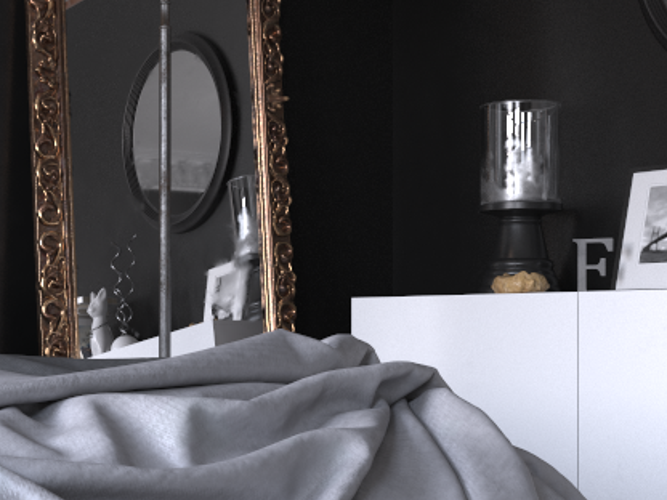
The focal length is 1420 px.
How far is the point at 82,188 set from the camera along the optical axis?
4438mm

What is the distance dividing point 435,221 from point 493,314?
1.19 meters

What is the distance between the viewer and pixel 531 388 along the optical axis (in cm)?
396

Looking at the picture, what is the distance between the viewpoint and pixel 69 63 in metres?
4.47

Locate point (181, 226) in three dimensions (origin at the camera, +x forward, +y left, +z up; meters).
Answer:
(4.66, 0.50, 0.08)

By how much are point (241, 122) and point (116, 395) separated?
3171mm

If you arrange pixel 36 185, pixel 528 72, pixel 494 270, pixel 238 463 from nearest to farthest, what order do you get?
pixel 238 463
pixel 36 185
pixel 494 270
pixel 528 72

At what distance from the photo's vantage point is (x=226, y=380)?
201cm

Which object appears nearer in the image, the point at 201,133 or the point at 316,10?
the point at 201,133

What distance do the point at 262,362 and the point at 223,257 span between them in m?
2.70

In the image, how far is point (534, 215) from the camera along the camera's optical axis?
4623mm

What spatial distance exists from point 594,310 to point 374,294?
5.31 feet

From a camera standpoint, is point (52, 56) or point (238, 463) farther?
point (52, 56)

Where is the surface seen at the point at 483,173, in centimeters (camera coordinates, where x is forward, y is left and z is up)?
(465, -48, 24)

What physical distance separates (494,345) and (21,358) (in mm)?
2127

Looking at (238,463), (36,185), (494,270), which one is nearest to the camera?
(238,463)

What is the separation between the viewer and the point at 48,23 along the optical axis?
14.5 feet

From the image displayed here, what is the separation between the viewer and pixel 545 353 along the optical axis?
3.93 m

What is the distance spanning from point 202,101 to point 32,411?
3.05 m

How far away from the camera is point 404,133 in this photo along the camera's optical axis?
212 inches

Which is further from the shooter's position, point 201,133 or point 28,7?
point 201,133

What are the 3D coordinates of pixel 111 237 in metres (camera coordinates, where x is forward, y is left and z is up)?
(4.48, 0.71, 0.04)

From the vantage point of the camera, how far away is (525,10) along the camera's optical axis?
494cm
